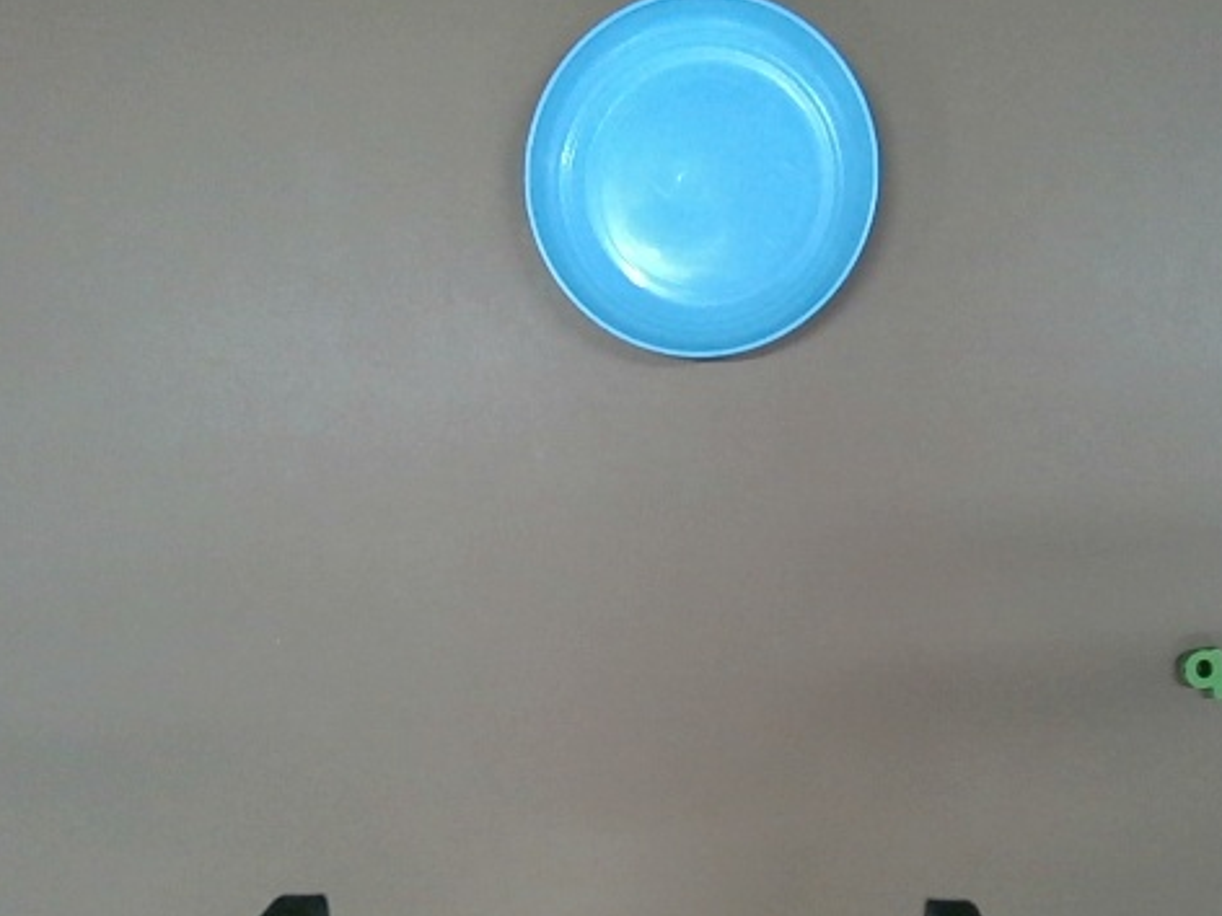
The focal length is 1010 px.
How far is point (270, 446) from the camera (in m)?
0.622
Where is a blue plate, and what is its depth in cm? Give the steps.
Pixel: (700, 151)
Opposite edges: (575, 300), (829, 46)
Size in the image = sqrt((829 - 575)^2 + (300 - 46)^2) = 359 px
Actual size: about 19.8 cm
Depth = focal length * actual size / size in the image = 1010 * 19.8 / 359 = 55.7 cm
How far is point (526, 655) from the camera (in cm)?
63.5
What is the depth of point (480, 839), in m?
0.656
